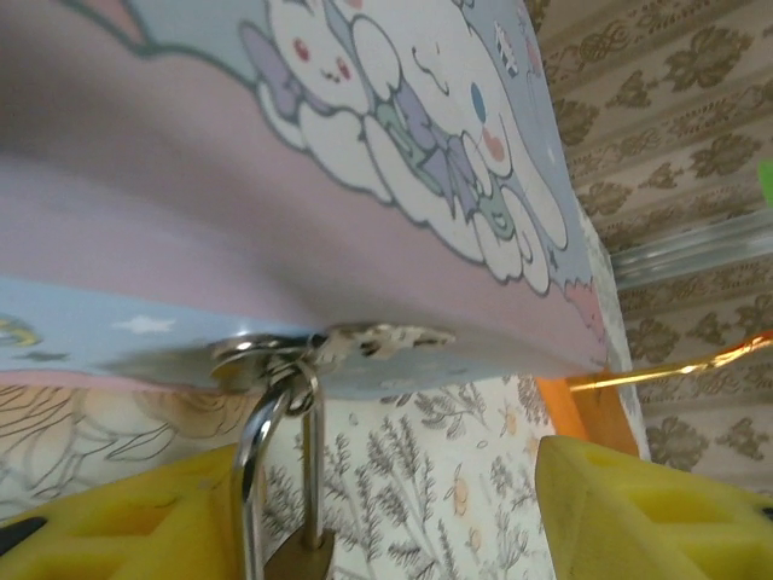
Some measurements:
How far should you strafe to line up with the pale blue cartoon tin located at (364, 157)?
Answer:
0.4 cm to the left
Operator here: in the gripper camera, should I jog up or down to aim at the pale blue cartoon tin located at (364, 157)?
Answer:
up
